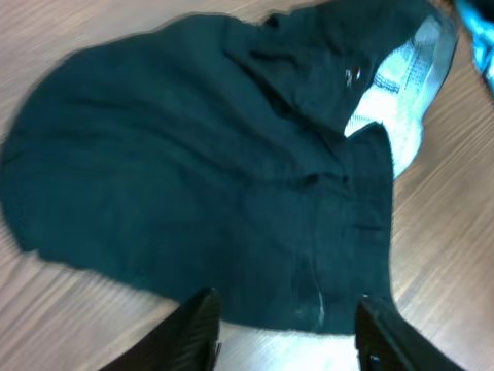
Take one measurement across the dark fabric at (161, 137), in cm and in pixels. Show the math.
Actual span ≈ 39.4 cm
Edge pixels: (18, 116), (392, 171)
Span in the image = √((392 − 18)² + (171 − 116)²) = 378 px
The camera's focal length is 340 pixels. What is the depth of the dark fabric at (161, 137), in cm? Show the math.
Distance = focal length × actual span / span in the image = 340 × 39.4 / 378 = 35.4 cm
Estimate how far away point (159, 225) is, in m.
0.345
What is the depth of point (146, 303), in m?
0.340
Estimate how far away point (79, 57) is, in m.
0.351
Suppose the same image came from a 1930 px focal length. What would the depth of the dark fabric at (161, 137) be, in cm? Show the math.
Distance = focal length × actual span / span in the image = 1930 × 39.4 / 378 = 201.2 cm
